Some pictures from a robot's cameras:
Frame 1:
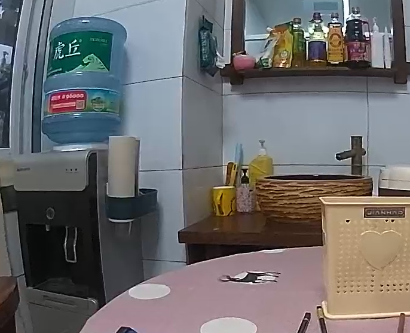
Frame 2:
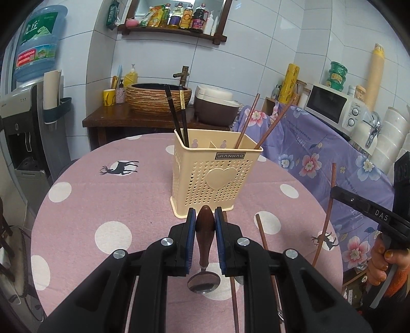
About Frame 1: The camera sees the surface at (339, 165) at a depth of 1382 millimetres.
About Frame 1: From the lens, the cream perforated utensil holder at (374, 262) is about 407 millimetres away.
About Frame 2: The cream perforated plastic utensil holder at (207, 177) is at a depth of 248 millimetres.
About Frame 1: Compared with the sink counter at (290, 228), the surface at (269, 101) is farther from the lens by 435 millimetres.
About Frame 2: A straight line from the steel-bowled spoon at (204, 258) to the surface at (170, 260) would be 70 millimetres long.
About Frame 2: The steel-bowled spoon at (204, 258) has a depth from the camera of 125 millimetres.
